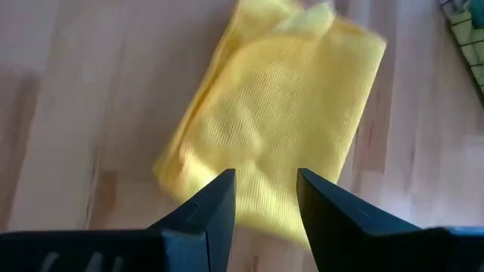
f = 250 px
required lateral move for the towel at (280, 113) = right
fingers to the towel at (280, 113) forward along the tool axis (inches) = 4
